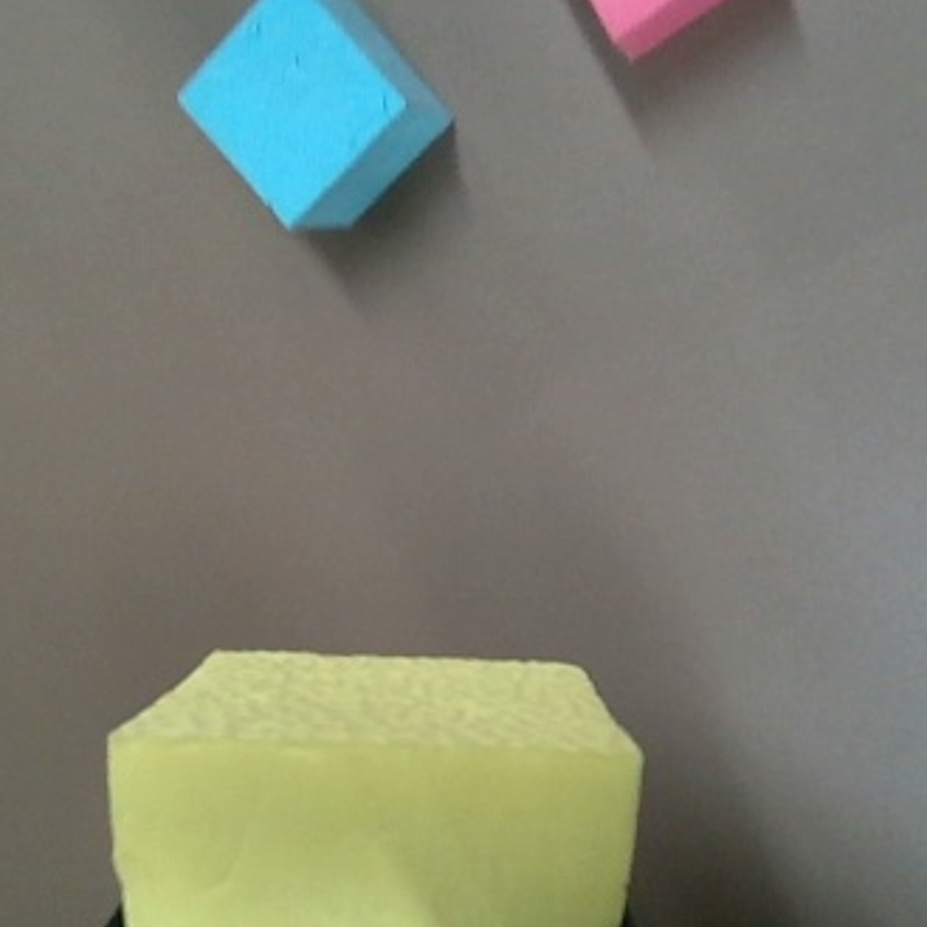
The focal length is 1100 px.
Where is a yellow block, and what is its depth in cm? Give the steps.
Pixel: (373, 855)
Opposite edges: (128, 919), (618, 919)
Span in the image = 618 - 128 = 490 px
Actual span ≈ 5.7 cm
Distance from the camera = focal length × actual span / span in the image = 1100 × 5.7 / 490 = 12.8 cm
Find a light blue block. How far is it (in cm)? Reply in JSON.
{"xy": [311, 102], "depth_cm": 36.2}
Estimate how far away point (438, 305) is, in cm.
43.2
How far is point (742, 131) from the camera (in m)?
0.388
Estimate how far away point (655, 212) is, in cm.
40.3
